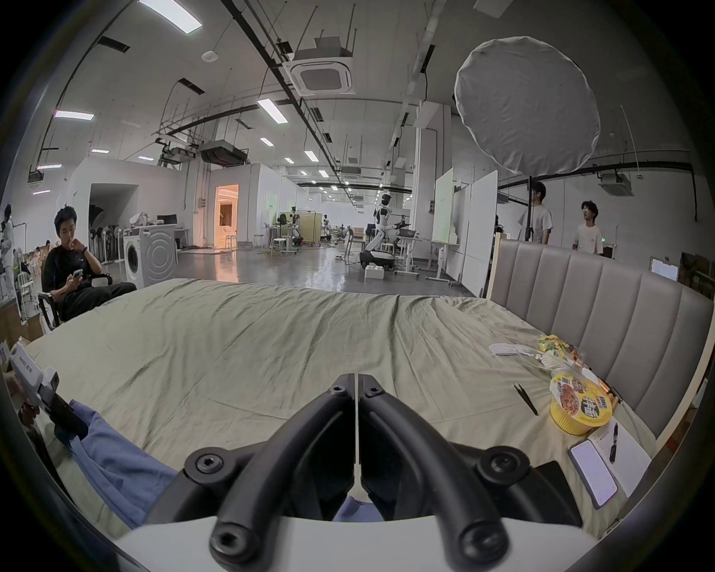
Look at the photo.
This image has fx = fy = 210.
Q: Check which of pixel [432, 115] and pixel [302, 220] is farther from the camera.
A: pixel [302, 220]
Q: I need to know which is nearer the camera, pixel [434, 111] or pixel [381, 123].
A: pixel [434, 111]
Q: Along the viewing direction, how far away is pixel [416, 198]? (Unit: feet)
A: 18.2 ft
